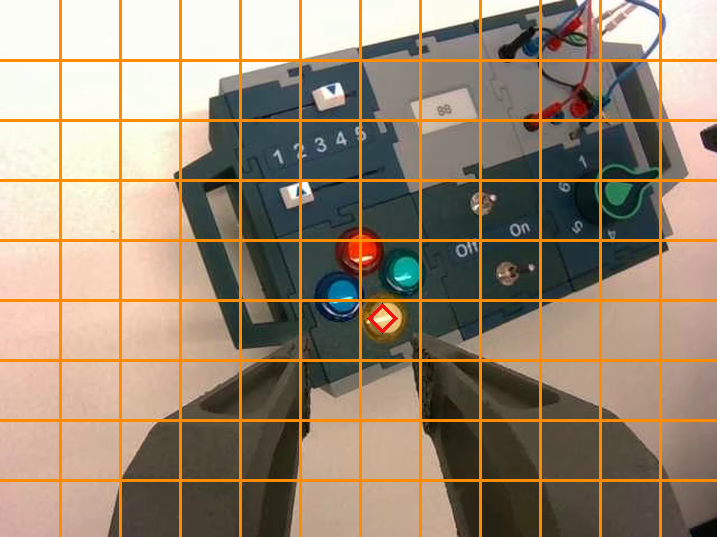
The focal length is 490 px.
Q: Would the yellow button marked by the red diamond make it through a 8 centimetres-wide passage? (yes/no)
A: yes
